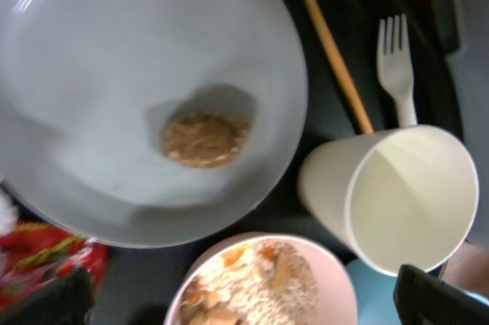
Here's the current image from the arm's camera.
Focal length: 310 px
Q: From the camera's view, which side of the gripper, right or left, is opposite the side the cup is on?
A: left
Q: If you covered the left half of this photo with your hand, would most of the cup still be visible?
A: yes
